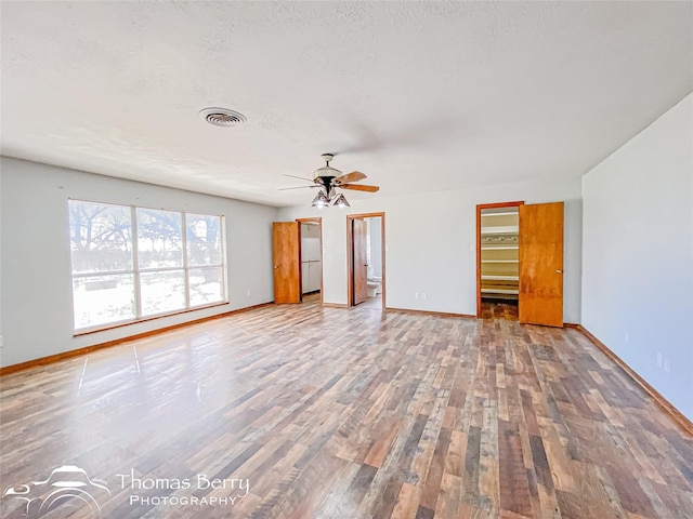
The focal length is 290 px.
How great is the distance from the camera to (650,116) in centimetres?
245

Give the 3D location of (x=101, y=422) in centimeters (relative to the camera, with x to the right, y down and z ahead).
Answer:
(-199, 132, 236)

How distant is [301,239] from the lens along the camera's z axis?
7.88 metres

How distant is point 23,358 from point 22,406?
1.26 meters

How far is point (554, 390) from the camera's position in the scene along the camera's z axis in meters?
2.69

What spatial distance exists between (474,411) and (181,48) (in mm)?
3177

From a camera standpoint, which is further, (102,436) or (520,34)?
(102,436)

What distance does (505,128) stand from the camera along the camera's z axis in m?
2.65

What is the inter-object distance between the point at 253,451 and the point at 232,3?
2531 mm

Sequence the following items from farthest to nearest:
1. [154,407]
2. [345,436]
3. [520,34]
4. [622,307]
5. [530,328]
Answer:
1. [530,328]
2. [622,307]
3. [154,407]
4. [345,436]
5. [520,34]

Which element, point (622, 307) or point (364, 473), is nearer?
point (364, 473)

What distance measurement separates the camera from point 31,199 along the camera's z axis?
356 centimetres

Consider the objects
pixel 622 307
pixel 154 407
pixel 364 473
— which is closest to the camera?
pixel 364 473

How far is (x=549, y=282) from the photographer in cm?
469

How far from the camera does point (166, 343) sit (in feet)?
14.3

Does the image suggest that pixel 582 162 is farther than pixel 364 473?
Yes

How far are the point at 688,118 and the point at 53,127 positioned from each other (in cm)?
505

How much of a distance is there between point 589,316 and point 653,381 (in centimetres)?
191

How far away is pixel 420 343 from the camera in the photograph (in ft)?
13.4

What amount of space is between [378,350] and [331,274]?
332 cm

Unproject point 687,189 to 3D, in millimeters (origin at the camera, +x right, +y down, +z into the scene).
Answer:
(2508, -514, 2146)

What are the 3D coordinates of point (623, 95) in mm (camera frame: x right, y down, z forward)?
(2008, -1190, 2115)

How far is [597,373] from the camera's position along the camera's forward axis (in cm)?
304
